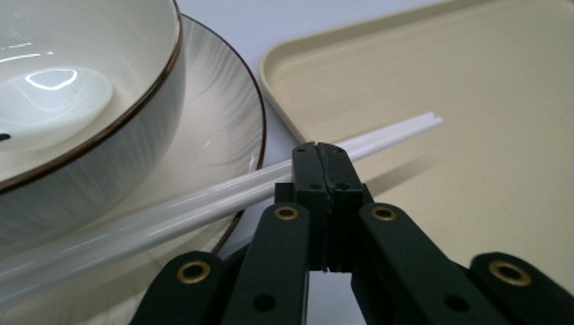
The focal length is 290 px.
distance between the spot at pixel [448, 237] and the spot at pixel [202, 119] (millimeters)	137
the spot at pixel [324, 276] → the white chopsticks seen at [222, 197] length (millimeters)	57
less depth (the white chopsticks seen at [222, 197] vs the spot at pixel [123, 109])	white chopsticks seen at [222, 197]
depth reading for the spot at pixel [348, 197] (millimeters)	77
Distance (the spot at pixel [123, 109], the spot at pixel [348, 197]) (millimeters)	134
